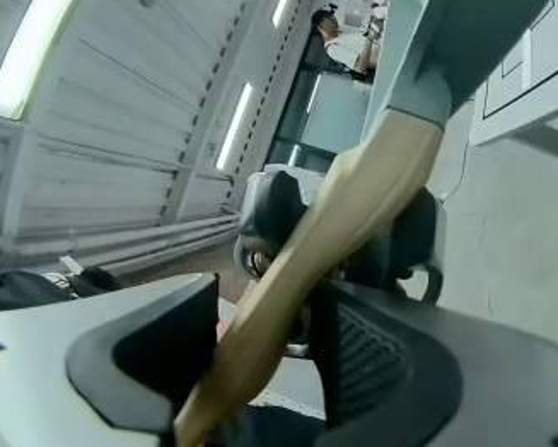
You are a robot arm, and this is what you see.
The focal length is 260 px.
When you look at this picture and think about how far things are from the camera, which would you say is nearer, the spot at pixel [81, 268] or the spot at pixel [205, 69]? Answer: spot at pixel [81, 268]
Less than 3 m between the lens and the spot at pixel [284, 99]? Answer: No
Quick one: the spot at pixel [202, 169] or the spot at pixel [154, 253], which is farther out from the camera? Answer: spot at pixel [202, 169]
